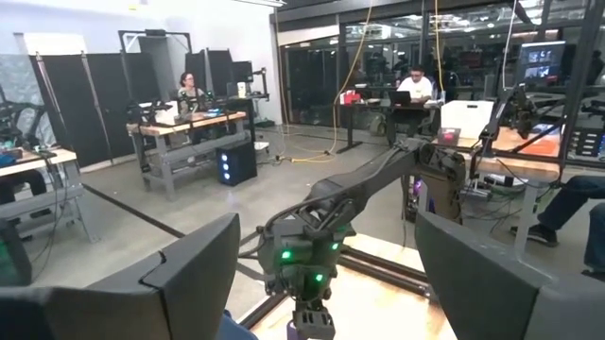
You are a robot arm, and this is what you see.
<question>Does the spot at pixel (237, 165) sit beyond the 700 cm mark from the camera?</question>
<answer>no</answer>
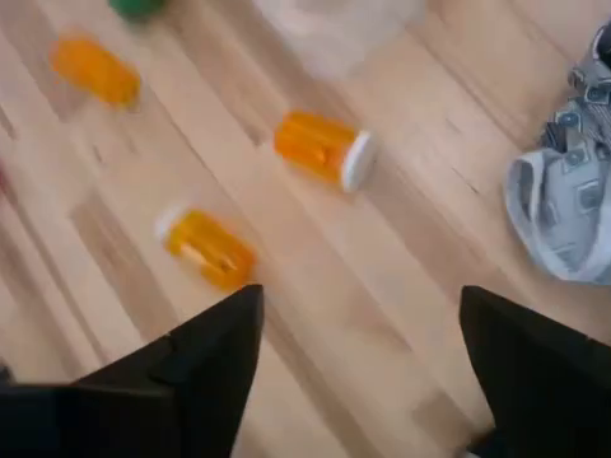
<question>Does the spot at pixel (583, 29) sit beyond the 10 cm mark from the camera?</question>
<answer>yes</answer>
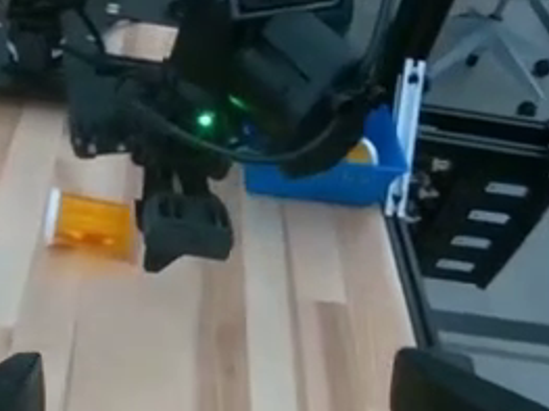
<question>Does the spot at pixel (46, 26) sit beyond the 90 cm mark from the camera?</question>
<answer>no</answer>
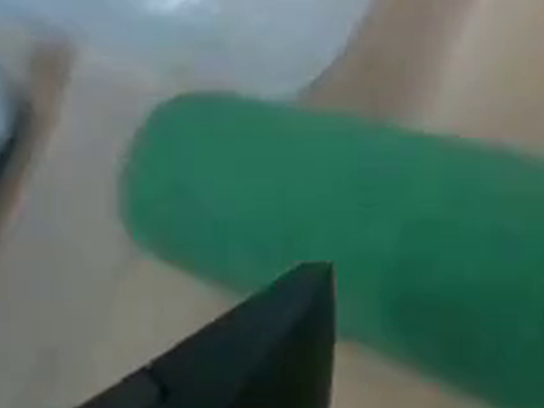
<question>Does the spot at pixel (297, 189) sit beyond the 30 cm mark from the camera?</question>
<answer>no</answer>
